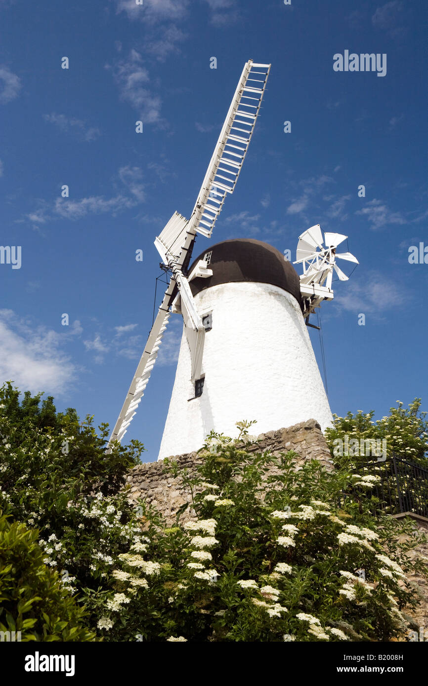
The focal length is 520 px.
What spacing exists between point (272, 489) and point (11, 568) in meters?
4.31

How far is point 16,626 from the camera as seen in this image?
140 inches

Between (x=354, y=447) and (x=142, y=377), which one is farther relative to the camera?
(x=142, y=377)

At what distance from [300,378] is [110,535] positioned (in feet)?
29.3

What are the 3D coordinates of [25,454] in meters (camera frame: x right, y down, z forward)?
(-2.78, 1.65, 7.64)

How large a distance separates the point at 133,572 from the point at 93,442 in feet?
10.7

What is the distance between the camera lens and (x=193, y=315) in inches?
604

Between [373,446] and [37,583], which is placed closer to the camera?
[37,583]

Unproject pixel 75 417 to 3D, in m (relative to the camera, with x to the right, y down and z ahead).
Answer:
(-3.07, 1.65, 11.50)

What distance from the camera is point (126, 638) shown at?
565 centimetres

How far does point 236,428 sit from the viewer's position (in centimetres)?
1331

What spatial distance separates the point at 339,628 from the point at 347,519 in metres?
1.43

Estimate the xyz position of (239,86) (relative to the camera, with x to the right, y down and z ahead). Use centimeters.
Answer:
(87, -876, 1762)

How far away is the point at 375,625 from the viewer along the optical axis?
6.29 metres

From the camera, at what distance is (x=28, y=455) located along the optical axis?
761 cm

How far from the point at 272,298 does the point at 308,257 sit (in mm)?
3608

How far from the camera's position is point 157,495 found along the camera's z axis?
10.8 meters

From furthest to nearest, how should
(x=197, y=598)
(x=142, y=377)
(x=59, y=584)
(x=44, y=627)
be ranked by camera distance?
(x=142, y=377), (x=197, y=598), (x=59, y=584), (x=44, y=627)

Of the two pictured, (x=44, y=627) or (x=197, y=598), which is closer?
(x=44, y=627)

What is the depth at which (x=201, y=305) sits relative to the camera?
16.3 metres

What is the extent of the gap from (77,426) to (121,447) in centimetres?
87

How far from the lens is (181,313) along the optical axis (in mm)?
18344

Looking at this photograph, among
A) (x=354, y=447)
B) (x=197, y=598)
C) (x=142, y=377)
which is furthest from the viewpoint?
(x=142, y=377)
